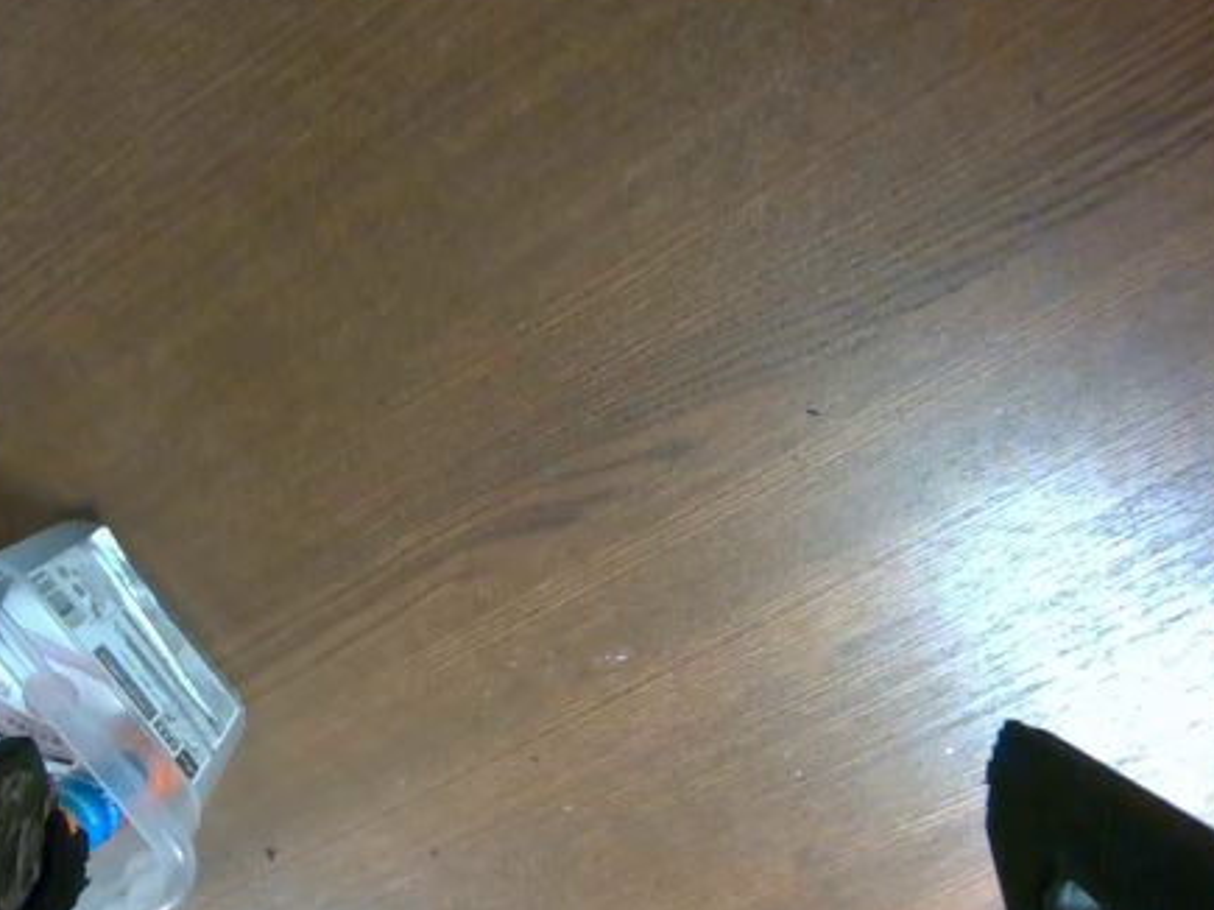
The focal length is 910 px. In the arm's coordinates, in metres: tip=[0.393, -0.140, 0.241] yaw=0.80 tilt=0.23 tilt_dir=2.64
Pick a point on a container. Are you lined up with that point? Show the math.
Container: at (51, 604)
Spot straight below the gripper: (530, 414)
Offset right in the image ≈ -0.157 m
Offset up in the image ≈ -0.056 m
Image right, in the arm's axes = (cos(yaw), sin(yaw)) = (cos(0.80), sin(0.80)) = (0.697, 0.717)
Image up, in the arm's axes = (-sin(yaw), cos(yaw)) = (-0.717, 0.697)
Move = offset right * image right + offset up * image up = -0.157 * (0.697, 0.717) + (-0.056) * (-0.717, 0.697) = (-0.069, -0.152) m
New position = tip + move = (0.393, -0.140) + (-0.069, -0.152) = (0.324, -0.292) m
Length of the move = sqrt((-0.069)^2 + (-0.152)^2) = 0.167 m
Lined up (within 0.02 m)? 0.167 >= 0.02, so no
